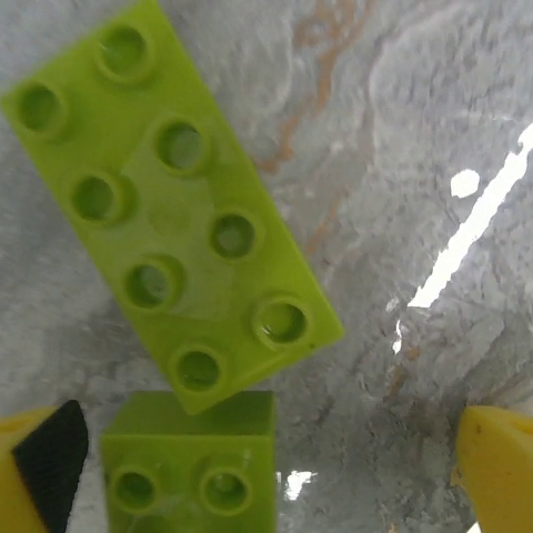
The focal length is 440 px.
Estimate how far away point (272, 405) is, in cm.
8.9
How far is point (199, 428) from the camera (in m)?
0.080
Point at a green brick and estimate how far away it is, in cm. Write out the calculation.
Position in the image: (133, 147)
Endpoints: (73, 46), (266, 375)
Apparent span = √((266 − 73)² + (375 − 46)²) = 381 px
Actual span ≈ 6.2 cm
Depth = focal length × actual span ÷ apparent span = 440 × 6.2 ÷ 381 = 7.2 cm
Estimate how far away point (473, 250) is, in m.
0.088
